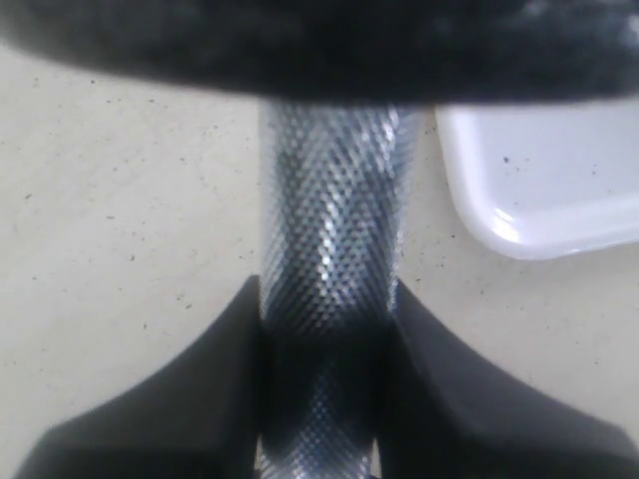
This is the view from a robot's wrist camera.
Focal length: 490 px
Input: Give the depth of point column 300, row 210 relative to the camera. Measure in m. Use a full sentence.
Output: The camera is separated from point column 300, row 210 by 0.085 meters.
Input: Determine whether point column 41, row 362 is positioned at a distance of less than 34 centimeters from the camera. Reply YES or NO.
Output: YES
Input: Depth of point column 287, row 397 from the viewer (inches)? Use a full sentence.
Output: The distance from the camera to point column 287, row 397 is 4.0 inches.
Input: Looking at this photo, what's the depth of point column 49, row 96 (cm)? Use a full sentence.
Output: Seen from the camera, point column 49, row 96 lies at a depth of 20.1 centimeters.
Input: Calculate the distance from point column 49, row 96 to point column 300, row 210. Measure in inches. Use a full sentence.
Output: The segment joining point column 49, row 96 and point column 300, row 210 has a length of 6.5 inches.
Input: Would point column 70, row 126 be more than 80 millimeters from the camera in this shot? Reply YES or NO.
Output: YES
